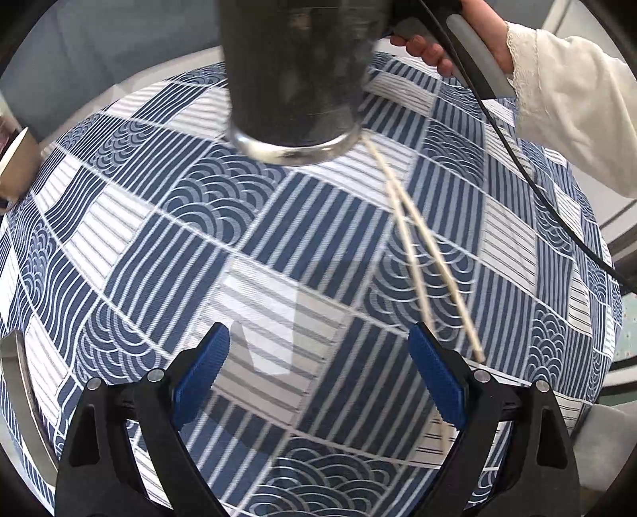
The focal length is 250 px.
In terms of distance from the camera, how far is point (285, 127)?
14.3cm

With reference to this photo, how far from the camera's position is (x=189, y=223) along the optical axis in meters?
0.143

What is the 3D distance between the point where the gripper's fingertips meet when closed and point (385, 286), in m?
0.046

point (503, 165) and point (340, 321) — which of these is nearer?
point (340, 321)

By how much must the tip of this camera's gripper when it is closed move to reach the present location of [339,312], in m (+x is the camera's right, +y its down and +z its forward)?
(0.012, -0.005, 0.002)

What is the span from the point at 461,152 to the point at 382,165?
10.3 cm

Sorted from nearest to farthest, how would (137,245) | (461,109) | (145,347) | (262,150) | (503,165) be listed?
1. (145,347)
2. (137,245)
3. (262,150)
4. (503,165)
5. (461,109)

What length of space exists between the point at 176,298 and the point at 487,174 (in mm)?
282

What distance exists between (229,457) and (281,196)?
0.164 m

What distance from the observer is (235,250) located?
13.9cm

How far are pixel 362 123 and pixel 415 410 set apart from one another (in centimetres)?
22.5

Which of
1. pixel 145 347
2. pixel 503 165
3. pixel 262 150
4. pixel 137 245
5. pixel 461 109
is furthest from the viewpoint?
pixel 461 109

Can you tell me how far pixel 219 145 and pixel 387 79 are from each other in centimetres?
22.5

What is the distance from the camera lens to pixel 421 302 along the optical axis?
5.44 inches

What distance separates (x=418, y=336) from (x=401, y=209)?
0.303ft

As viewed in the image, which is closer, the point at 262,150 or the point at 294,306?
the point at 294,306

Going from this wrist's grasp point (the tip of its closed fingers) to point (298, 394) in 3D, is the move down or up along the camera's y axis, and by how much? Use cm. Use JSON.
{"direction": "down", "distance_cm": 3.6}

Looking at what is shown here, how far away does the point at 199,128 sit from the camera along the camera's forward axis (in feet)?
0.579

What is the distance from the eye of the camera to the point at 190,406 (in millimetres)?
64

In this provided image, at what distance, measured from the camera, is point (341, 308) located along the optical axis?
5.24 inches

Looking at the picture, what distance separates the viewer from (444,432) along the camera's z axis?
0.109m

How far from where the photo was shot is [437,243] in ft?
0.507

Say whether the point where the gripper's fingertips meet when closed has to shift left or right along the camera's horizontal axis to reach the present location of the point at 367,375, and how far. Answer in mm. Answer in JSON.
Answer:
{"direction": "right", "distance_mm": 27}

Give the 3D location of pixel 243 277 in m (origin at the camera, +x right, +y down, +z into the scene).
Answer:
(-0.042, 0.011, 0.134)

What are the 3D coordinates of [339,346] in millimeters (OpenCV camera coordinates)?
(12, 47, 125)

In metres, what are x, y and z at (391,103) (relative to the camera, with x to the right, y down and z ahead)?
(0.078, -0.165, 0.214)

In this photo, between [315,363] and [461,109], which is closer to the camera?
[315,363]
